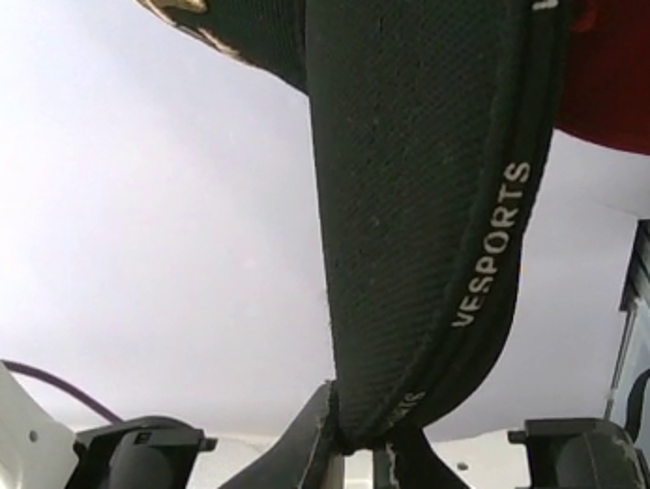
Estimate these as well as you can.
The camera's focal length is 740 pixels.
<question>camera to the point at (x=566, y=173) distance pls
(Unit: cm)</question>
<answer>Roughly 64.9 centimeters.</answer>
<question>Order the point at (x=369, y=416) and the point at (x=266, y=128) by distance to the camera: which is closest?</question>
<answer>The nearer one is the point at (x=369, y=416).</answer>
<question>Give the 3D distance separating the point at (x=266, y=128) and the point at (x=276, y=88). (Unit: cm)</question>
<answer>approx 3.6 centimeters</answer>
